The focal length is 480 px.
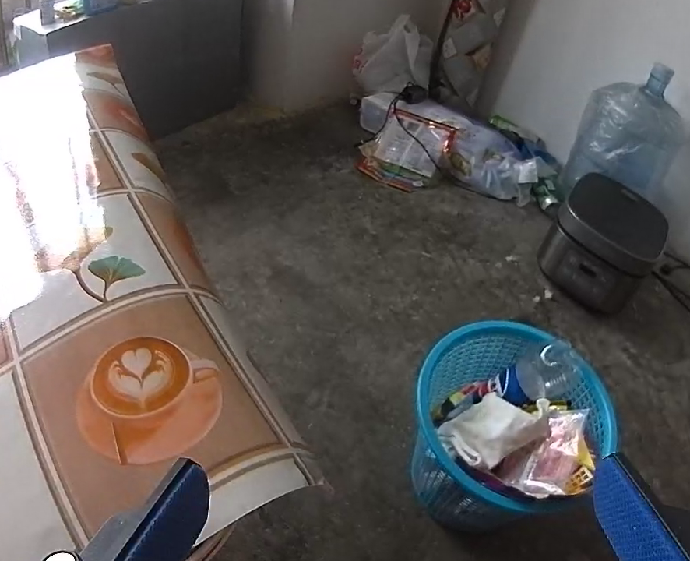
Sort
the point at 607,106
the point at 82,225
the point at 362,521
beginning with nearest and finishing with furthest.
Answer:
the point at 82,225 < the point at 362,521 < the point at 607,106

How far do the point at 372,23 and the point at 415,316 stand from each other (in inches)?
37.93

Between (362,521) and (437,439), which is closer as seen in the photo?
(437,439)

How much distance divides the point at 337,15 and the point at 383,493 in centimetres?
121.8

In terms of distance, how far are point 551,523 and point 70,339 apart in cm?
67.7

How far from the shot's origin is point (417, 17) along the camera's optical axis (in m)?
1.383

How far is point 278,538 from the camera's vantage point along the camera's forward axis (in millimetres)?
560

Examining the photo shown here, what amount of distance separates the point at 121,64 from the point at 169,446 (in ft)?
3.640

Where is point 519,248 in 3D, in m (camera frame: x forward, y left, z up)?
(1.031, -0.391, 0.076)

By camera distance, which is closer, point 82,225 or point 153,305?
point 153,305

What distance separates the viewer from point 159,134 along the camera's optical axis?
3.927 feet

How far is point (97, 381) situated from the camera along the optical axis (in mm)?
171

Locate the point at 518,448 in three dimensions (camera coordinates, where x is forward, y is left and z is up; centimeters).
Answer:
(49.5, -19.5, -18.9)

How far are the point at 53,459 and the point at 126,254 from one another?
110mm

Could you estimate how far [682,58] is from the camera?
0.917m

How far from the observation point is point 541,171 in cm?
114.3

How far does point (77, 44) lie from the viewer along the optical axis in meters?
0.848

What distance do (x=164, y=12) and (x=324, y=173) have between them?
0.586 m

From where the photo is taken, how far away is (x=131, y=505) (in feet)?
0.451

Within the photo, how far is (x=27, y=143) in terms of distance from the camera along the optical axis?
29.8 centimetres

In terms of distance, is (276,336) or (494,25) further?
(494,25)

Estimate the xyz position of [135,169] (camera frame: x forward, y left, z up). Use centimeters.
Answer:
(29.1, 14.0, 7.5)

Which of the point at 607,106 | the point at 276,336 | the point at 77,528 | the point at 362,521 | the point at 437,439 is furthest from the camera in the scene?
the point at 607,106
